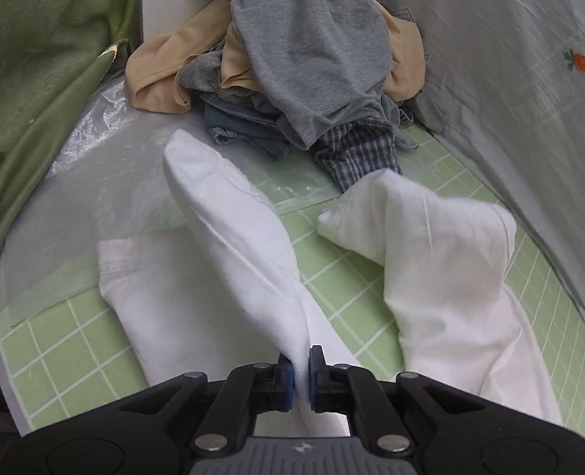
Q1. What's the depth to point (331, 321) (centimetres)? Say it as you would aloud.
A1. twenty-six centimetres

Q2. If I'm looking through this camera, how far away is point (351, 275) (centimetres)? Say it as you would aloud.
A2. twenty-nine centimetres

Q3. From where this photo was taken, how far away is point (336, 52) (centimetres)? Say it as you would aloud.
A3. twenty-nine centimetres

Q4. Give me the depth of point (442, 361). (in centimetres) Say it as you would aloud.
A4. twenty-four centimetres

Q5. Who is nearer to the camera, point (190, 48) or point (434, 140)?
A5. point (190, 48)

